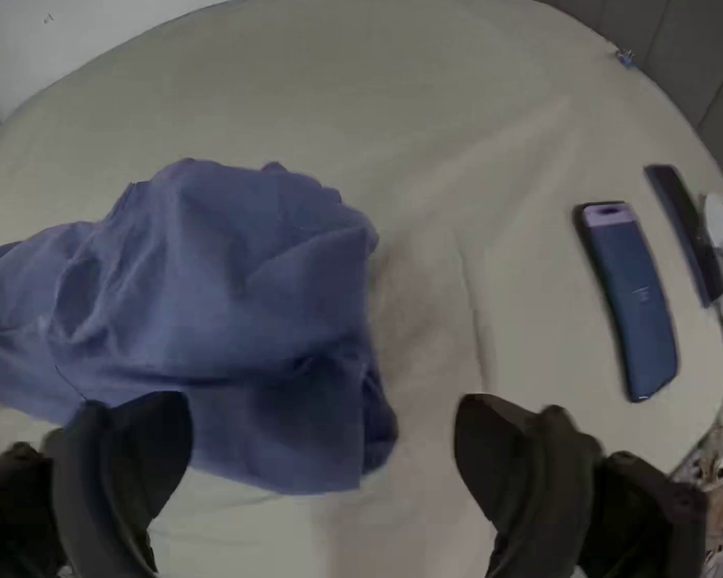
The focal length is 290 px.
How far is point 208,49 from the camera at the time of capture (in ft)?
0.982

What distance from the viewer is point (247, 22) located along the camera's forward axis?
34.9 cm

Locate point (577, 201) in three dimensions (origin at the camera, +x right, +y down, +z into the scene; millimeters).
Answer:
(176, -64, 188)

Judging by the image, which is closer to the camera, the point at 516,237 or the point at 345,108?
the point at 516,237

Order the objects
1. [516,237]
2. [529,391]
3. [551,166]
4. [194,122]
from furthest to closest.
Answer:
[194,122] → [551,166] → [516,237] → [529,391]

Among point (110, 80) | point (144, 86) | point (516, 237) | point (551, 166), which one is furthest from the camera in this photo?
point (110, 80)

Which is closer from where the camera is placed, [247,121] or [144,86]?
[247,121]

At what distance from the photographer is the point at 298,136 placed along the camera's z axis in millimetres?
205

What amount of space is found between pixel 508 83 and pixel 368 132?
0.182m

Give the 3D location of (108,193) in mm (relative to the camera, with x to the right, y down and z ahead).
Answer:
(-227, -82, 187)

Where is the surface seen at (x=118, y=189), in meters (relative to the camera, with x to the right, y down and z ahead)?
(-0.215, -0.085, 0.189)

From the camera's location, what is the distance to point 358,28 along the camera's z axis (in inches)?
11.66

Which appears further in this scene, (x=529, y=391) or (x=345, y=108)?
(x=345, y=108)

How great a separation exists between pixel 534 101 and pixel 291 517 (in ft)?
1.258

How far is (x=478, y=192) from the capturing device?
18.6 cm

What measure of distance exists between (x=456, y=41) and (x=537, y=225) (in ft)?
0.933

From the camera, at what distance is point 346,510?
0.121 metres

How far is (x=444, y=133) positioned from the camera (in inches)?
8.06

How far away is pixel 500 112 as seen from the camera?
0.709ft

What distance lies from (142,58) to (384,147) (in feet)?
1.880

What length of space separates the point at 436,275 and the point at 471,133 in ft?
0.433

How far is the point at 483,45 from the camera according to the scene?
27.1 cm

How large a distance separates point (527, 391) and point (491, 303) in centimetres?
5.5
